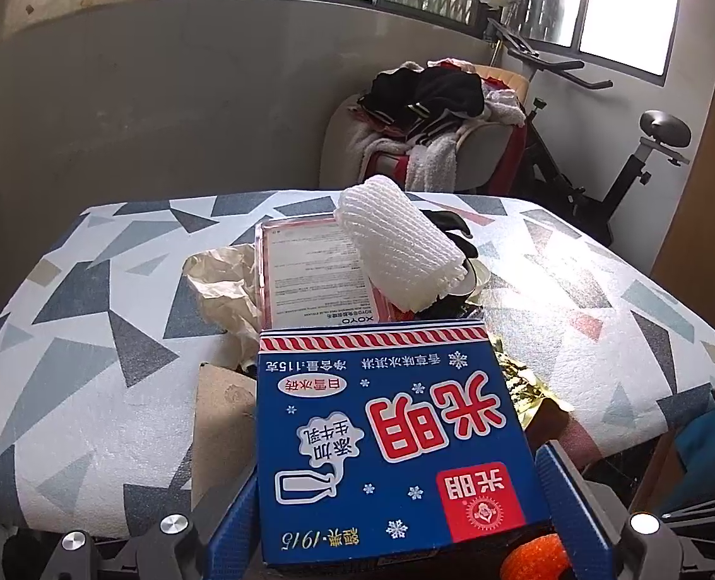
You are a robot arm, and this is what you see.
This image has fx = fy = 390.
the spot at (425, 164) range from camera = 1082 millimetres
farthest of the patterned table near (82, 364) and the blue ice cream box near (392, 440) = the patterned table
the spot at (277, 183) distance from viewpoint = 1392 millimetres
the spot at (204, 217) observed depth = 573 millimetres
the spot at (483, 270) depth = 445 millimetres
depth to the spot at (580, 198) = 1199 millimetres
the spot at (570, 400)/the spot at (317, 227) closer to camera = the spot at (570, 400)
